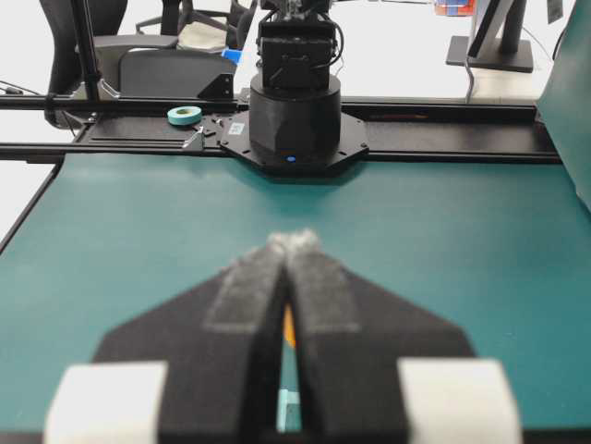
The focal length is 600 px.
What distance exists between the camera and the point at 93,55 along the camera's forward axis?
93.2 centimetres

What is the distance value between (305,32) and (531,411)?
46.5cm

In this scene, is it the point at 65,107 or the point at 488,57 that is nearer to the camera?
the point at 65,107

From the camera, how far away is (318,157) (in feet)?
2.59

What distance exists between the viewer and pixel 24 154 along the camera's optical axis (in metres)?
0.83

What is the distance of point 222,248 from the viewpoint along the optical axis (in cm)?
65.1

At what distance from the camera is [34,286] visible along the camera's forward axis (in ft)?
1.93

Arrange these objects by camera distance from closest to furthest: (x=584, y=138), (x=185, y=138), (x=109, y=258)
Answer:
(x=109, y=258)
(x=584, y=138)
(x=185, y=138)

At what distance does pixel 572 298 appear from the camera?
599 millimetres

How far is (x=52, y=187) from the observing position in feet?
2.46

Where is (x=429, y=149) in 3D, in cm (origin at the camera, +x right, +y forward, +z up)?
(20.1, 87.3, 11.8)

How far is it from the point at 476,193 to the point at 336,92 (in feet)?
0.73

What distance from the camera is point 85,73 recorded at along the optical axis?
3.086 feet

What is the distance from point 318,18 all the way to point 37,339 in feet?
1.50

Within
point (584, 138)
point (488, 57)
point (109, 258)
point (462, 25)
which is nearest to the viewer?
point (109, 258)

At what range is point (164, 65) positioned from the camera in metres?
1.67

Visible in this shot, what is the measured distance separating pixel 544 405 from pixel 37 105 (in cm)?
83.8

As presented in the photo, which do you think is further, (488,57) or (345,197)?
(488,57)

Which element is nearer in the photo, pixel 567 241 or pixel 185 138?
pixel 567 241

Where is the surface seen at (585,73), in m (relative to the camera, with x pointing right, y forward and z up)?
(0.355, 0.723, 0.189)

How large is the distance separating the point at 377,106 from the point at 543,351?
0.54 meters

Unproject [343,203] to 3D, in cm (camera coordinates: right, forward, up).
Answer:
(6.3, 73.7, 3.2)

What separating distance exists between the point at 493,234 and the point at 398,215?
0.362 feet
